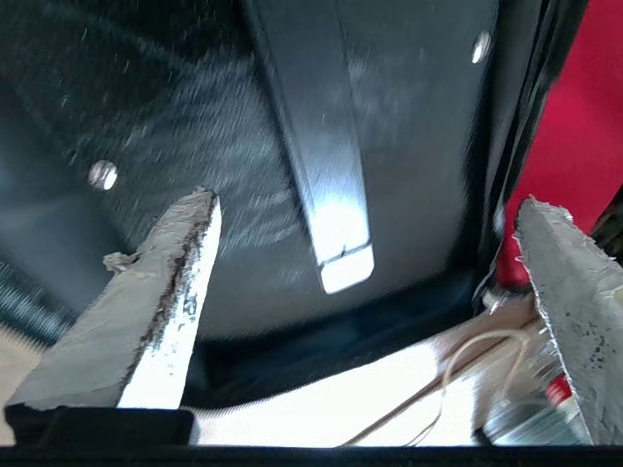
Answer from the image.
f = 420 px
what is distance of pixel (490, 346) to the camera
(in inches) 25.1 in
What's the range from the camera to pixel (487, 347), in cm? 63.8 cm
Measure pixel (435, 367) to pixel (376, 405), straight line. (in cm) 10.9 cm
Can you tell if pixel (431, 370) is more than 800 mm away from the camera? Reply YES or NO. NO
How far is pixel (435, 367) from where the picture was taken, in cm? 62.7 cm
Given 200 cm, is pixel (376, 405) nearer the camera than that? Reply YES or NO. YES
